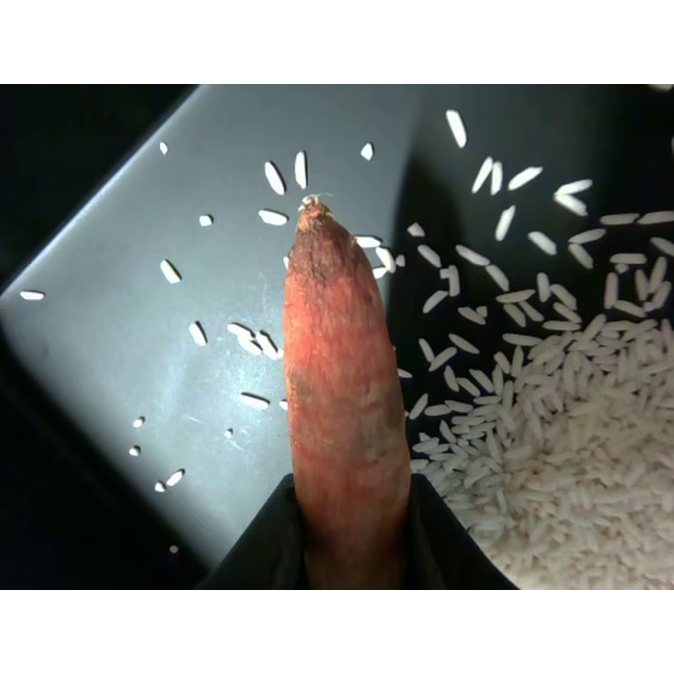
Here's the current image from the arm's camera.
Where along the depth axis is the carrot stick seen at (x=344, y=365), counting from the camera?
Roughly 7.0 centimeters
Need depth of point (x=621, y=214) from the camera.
Roughly 8.7 centimeters
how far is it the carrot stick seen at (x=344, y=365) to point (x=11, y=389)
Roughly 10.2 centimeters
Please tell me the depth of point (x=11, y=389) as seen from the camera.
Roughly 12.2 centimeters
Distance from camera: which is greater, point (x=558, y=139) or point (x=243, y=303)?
Point (x=243, y=303)
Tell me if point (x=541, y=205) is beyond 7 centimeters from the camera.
Yep
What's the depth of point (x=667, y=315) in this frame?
Roughly 9.0 centimeters
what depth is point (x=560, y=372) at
Roughly 9.7 centimeters
